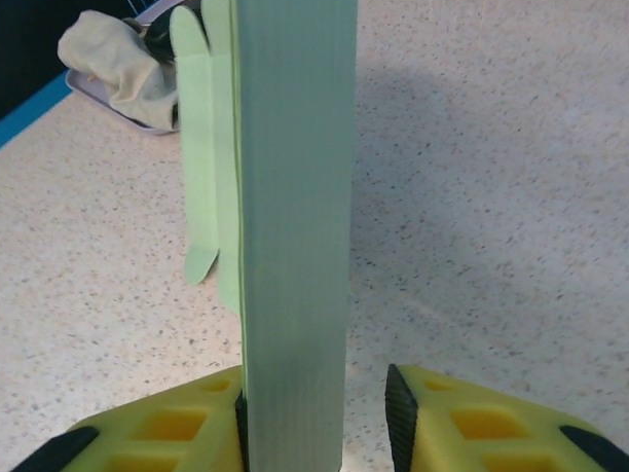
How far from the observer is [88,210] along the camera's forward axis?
388mm

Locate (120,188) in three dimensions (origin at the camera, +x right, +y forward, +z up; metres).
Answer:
(-0.190, 0.394, 0.046)

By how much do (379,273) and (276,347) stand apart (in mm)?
221

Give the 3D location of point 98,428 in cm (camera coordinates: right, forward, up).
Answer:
(-3.4, 6.3, -3.0)

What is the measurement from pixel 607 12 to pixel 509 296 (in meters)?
0.318

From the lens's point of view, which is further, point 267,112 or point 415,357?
point 415,357

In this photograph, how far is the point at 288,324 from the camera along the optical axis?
0.077 metres

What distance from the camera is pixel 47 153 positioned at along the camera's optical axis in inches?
17.71

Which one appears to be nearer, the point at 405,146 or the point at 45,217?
the point at 405,146

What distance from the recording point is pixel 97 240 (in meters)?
0.366

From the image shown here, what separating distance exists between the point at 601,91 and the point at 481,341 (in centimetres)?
24.6

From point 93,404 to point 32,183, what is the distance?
0.269 metres

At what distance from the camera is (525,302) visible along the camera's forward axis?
0.257 m

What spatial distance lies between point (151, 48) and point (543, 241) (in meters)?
0.457

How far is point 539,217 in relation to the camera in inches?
11.25

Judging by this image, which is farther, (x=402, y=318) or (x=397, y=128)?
(x=397, y=128)

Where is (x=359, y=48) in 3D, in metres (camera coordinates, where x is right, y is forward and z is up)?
(0.048, 0.429, 0.201)

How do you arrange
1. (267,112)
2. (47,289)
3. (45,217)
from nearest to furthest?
(267,112)
(47,289)
(45,217)

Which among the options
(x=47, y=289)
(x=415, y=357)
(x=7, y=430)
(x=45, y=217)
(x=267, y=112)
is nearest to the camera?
(x=267, y=112)

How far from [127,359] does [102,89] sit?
1.120 feet

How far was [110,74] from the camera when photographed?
438 mm

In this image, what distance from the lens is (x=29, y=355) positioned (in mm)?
316

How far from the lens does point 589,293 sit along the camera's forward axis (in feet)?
0.825
